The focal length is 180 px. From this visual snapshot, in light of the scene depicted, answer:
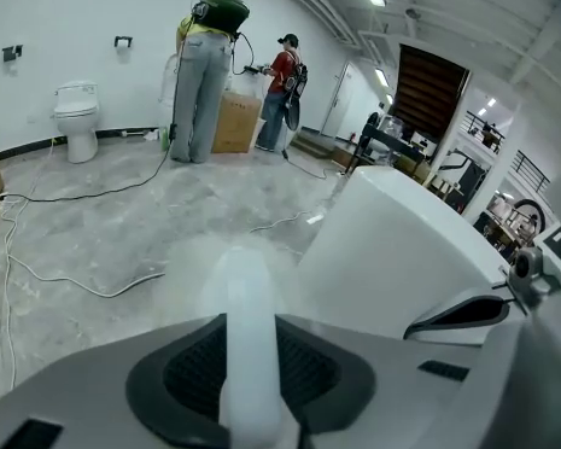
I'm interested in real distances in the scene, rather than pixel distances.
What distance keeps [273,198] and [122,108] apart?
1.955 m

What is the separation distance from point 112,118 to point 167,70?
80.7cm

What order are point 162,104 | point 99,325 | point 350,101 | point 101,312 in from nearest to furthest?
point 99,325, point 101,312, point 162,104, point 350,101

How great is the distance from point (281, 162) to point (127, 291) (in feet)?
6.935

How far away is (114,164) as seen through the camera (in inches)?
39.96

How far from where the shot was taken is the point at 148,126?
5.486 ft

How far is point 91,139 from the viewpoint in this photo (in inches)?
36.40

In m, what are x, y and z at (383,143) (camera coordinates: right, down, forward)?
(1.552, -1.189, 2.507)

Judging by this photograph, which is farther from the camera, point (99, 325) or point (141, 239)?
point (141, 239)

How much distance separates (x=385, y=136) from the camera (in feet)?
8.056

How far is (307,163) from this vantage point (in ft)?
8.593

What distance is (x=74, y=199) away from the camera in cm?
62.1

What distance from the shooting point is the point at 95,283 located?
424 millimetres

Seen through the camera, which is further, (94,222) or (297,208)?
(297,208)

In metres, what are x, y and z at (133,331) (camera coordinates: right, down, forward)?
(-0.432, 0.332, 0.389)

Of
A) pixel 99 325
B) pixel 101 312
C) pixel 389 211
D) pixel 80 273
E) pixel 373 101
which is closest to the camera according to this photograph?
pixel 389 211

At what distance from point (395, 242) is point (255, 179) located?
4.616 ft

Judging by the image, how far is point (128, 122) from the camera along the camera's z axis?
1463 millimetres

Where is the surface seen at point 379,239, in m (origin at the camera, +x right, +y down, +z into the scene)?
(0.161, 0.024, 0.289)

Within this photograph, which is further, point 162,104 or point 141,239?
point 162,104

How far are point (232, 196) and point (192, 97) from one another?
30.32 inches

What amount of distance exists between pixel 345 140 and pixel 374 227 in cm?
642.5

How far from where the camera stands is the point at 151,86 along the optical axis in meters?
1.421
